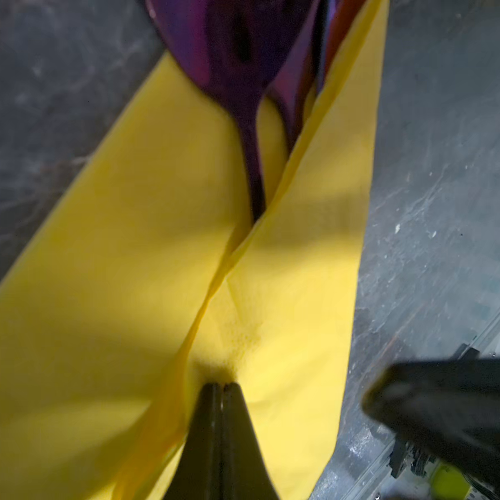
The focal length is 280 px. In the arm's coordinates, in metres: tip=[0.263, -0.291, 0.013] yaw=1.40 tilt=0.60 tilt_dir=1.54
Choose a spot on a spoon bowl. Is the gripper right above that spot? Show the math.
Spoon bowl: pixel (238, 52)
Where the gripper would land: (217, 402)
Gap right in the image: about 0.006 m
Gap up in the image: about 0.095 m
Image right, in the arm's axes = (cos(yaw), sin(yaw)) = (cos(1.40), sin(1.40)) = (0.170, 0.985)
Image up, in the arm's axes = (-sin(yaw), cos(yaw)) = (-0.985, 0.170)
Move = gap right * image right + gap up * image up = 0.006 * (0.170, 0.985) + 0.095 * (-0.985, 0.170) = (-0.093, 0.022) m
Target = tip + move = (0.263, -0.291) + (-0.093, 0.022) = (0.170, -0.269) m
Distance to move = sqrt((-0.093)^2 + 0.022^2) = 0.096 m
Lined up (within 0.02 m)? 0.096 >= 0.02, so no
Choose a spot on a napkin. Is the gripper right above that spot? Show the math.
Napkin: pixel (96, 303)
Where the gripper would land: (217, 402)
Gap right in the image: about -0.031 m
Gap up in the image: about 0.048 m
Image right, in the arm's axes = (cos(yaw), sin(yaw)) = (cos(1.40), sin(1.40)) = (0.170, 0.985)
Image up, in the arm's axes = (-sin(yaw), cos(yaw)) = (-0.985, 0.170)
Move = gap right * image right + gap up * image up = -0.031 * (0.170, 0.985) + 0.048 * (-0.985, 0.170) = (-0.053, -0.022) m
Target = tip + move = (0.263, -0.291) + (-0.053, -0.022) = (0.210, -0.313) m
Distance to move = sqrt((-0.053)^2 + (-0.022)^2) = 0.057 m
Lined up (within 0.02 m)? 0.057 >= 0.02, so no
